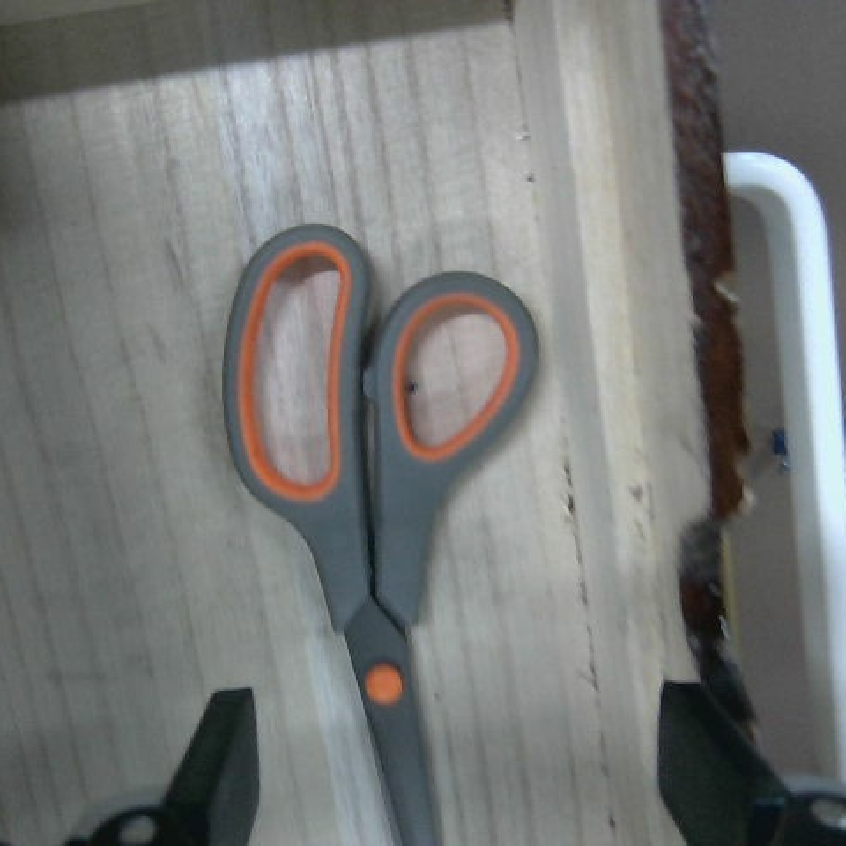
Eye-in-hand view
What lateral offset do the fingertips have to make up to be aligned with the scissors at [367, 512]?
left by 19 mm
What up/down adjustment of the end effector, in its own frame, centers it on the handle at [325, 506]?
up by 31 mm
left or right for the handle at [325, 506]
left
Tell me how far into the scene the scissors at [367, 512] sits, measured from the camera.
211 mm
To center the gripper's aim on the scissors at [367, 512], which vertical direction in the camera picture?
up
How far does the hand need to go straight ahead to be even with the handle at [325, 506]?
52 mm
